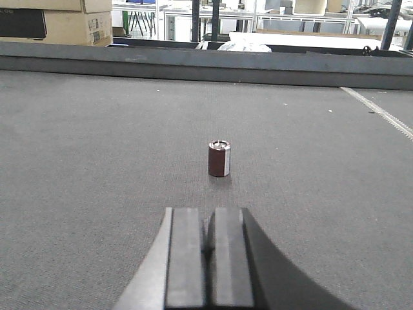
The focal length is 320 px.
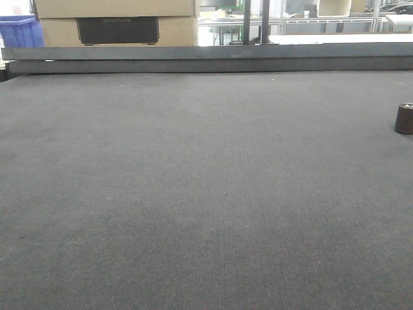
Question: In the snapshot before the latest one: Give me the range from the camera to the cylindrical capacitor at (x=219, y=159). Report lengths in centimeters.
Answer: 42.2cm

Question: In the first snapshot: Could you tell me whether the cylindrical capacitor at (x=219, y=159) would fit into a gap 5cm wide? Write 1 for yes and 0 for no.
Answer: 1

